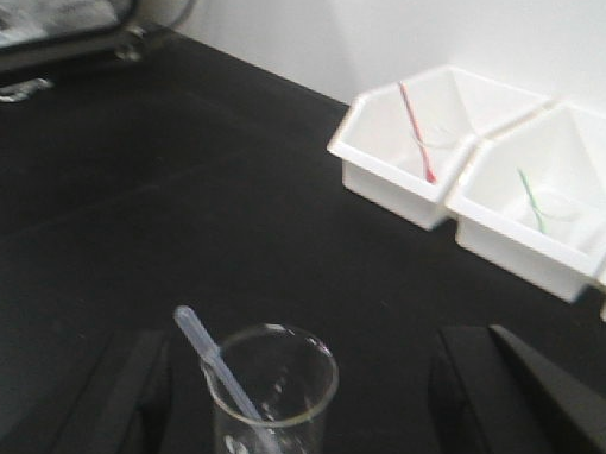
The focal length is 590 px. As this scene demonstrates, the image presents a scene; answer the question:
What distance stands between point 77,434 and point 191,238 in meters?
0.555

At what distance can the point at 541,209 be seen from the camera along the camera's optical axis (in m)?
0.636

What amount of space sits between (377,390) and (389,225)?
242 millimetres

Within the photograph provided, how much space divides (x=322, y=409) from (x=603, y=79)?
550mm

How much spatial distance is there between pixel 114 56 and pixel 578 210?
809 millimetres

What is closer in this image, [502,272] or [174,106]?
[502,272]

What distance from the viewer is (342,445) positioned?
0.432 m

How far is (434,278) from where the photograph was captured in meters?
0.597

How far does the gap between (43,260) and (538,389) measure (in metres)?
0.574

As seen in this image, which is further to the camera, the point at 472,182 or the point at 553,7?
the point at 553,7

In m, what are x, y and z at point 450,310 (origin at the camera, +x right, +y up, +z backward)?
(0.140, -0.080, -0.560)

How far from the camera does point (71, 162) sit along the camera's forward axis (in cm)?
75.3

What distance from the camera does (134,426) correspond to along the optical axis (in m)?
0.089

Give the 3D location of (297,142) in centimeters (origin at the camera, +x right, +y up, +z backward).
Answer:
(-0.7, 12.2, -83.9)

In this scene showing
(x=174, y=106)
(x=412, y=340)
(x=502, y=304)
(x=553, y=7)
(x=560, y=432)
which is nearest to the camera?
(x=560, y=432)

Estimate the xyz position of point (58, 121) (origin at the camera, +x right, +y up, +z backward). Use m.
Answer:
(-0.352, 0.152, -0.849)

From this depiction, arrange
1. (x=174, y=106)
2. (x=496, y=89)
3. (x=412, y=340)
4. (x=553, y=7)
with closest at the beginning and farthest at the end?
(x=412, y=340) < (x=553, y=7) < (x=496, y=89) < (x=174, y=106)

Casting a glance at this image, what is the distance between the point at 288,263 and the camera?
60.5 centimetres

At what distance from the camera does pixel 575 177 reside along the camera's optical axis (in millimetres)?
718

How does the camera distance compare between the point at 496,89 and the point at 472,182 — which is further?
the point at 496,89

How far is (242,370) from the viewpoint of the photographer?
385mm

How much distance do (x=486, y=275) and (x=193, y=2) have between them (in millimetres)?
840

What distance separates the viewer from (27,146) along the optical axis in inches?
30.67
